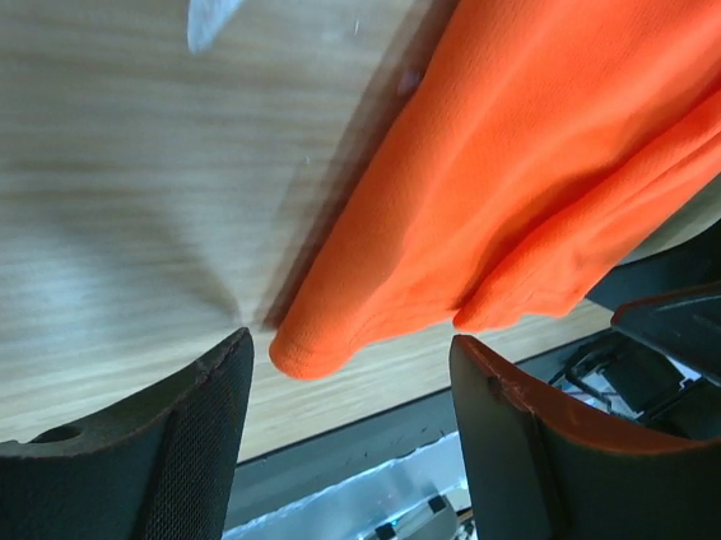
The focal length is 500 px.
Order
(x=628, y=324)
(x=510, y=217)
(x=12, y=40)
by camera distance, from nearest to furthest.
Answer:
(x=12, y=40) → (x=510, y=217) → (x=628, y=324)

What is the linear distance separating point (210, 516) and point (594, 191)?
15.2 cm

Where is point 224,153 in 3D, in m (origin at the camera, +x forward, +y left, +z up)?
(0.102, 0.028, 0.024)

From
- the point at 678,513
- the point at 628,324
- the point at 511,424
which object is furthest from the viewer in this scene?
the point at 628,324

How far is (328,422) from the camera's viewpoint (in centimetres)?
26.7

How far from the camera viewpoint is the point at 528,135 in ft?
0.45

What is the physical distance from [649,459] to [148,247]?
0.333ft

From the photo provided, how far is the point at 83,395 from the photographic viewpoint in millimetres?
142

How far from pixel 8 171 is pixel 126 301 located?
0.146ft

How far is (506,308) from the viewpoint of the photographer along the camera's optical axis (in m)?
0.21

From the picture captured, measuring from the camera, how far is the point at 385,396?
0.28 m

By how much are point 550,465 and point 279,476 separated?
0.25 metres

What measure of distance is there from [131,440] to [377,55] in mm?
83

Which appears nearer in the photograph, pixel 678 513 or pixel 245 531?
pixel 678 513

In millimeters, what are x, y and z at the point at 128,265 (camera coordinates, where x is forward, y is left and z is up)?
(113, 52, 1)

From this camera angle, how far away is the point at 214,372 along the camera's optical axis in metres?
0.11

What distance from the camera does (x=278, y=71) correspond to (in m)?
0.09

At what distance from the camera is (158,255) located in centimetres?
11.5

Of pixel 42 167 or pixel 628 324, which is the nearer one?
pixel 42 167

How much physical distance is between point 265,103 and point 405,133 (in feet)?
0.11

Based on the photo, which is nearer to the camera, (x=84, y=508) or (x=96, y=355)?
(x=84, y=508)

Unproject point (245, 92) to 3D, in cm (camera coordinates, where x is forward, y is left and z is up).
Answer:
(9.4, 2.2, 3.3)

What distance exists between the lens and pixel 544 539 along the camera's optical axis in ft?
0.24
